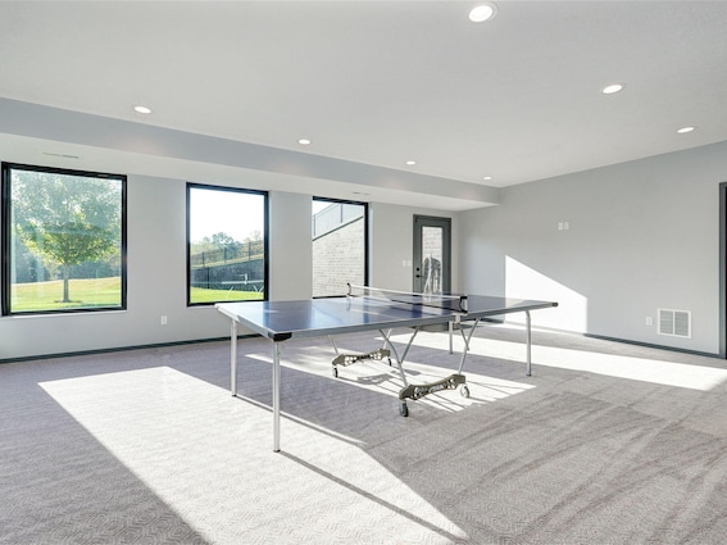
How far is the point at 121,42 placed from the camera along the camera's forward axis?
2.47 m

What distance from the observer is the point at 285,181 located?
516 centimetres

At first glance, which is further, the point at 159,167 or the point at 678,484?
the point at 159,167

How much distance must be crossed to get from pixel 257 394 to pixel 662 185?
5.59m

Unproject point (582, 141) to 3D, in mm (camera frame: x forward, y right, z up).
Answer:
(4375, 2592, 1548)

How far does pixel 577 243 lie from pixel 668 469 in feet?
14.8

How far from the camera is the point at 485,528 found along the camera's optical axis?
5.15ft

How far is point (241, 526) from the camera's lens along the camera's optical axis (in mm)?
1610

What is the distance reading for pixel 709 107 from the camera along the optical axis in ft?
11.1

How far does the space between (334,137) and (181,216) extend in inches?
98.0

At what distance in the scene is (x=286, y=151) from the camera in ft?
15.6

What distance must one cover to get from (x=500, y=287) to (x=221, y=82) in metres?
5.86

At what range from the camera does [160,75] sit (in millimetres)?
2882

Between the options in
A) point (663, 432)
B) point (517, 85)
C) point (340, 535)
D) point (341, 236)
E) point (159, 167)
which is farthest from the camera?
point (341, 236)

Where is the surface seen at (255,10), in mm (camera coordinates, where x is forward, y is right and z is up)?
(2150, -612, 1491)

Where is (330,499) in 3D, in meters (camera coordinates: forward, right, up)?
(1.79, -0.16, -1.08)

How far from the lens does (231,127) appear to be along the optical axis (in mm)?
4001

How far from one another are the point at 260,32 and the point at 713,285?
5550 mm

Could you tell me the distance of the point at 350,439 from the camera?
2413 millimetres

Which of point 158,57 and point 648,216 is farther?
point 648,216

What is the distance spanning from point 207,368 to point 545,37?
4.13 metres

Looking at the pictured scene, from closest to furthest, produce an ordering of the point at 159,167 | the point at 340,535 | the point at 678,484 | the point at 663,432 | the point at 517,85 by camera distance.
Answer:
the point at 340,535 → the point at 678,484 → the point at 663,432 → the point at 517,85 → the point at 159,167

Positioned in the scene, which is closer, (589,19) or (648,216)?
(589,19)
